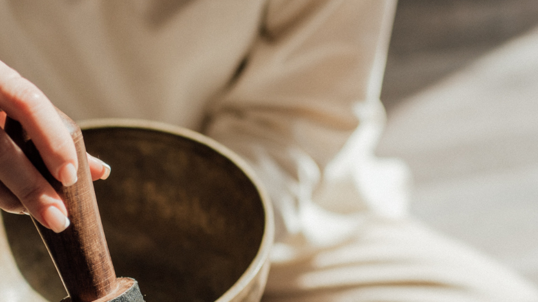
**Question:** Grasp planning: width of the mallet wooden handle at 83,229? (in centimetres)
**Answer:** Approx. 3.4 centimeters

